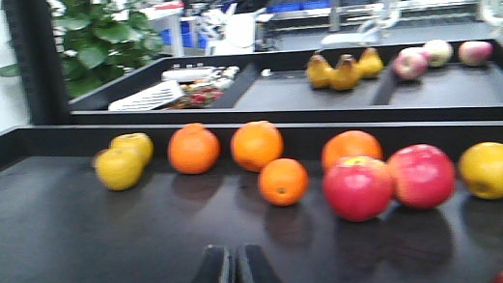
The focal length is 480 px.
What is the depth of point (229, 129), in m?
0.967
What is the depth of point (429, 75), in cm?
145.2
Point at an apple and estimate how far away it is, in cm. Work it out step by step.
Position in the image: (423, 172)
Opposite edges: (415, 144), (431, 207)
Size in pixels = √((431 − 415)² + (207 − 144)²) = 65 px
Actual size ≈ 9.3 cm
Depth = focal length × actual size / size in pixels = 480 × 9.3 / 65 = 68.7 cm
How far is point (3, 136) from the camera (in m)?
1.092
